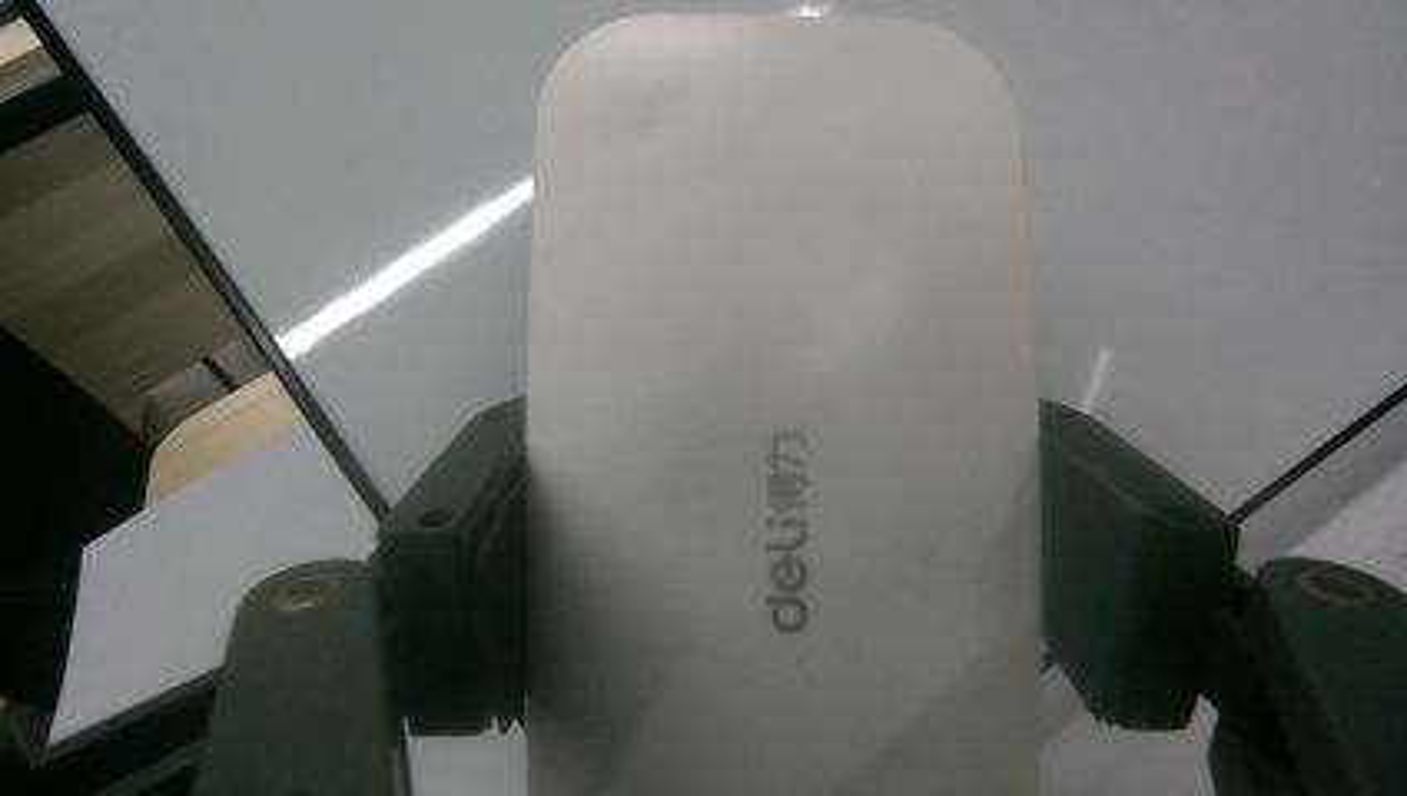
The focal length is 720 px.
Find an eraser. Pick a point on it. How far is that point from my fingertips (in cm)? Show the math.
Where the fingertips would meet: at (765, 446), depth: about 11.4 cm
Eraser: at (781, 412), depth: about 8.6 cm
Forward = object depth - fingertip depth = 8.6 - 11.4 = -2.8 cm
Right of the fingertips: about 0.0 cm
Down from the fingertips: about -0.6 cm
Distance = sqrt(forward^2 + right^2 + down^2) = sqrt((-2.8)^2 + 0.0^2 + (-0.6)^2) = 2.9 cm
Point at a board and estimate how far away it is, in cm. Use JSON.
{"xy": [1196, 200], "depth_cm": 15.5}
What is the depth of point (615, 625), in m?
0.085
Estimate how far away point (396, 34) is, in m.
0.128
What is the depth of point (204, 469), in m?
0.364
